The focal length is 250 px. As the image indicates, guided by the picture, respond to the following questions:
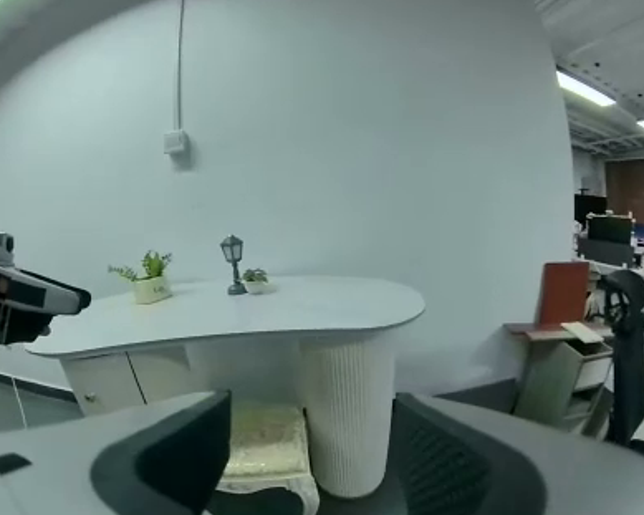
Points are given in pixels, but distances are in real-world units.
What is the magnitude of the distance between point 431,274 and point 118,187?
1.482m

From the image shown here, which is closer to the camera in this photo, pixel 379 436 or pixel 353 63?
pixel 379 436

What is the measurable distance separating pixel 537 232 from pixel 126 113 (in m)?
2.089

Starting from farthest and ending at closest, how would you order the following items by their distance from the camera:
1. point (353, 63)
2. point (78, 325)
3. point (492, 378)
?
1. point (492, 378)
2. point (353, 63)
3. point (78, 325)

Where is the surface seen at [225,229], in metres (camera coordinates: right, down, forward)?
(-0.395, -0.119, 0.987)

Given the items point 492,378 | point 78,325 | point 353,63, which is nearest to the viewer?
point 78,325

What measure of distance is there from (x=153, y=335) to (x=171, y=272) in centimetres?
59.1

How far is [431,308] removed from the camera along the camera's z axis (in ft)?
3.603

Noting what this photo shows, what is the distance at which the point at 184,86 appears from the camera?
2.913 ft

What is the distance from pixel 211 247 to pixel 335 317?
68.3 centimetres

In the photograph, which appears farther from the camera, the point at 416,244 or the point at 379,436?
the point at 416,244

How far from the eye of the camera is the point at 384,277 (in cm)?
106.0

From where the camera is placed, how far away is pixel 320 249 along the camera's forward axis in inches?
40.39

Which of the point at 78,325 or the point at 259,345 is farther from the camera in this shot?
the point at 259,345

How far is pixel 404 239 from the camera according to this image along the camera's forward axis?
41.07 inches

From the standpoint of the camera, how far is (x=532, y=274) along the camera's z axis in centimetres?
111.2

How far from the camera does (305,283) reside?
0.855 meters

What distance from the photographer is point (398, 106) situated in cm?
96.3

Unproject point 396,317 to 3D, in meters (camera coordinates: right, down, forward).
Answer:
(0.164, 0.129, 0.527)

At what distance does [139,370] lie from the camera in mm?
546

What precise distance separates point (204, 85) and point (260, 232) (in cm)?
69.4

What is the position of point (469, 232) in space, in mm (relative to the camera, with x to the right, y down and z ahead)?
(672, -118, 1058)

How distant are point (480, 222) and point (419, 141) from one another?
46.2cm
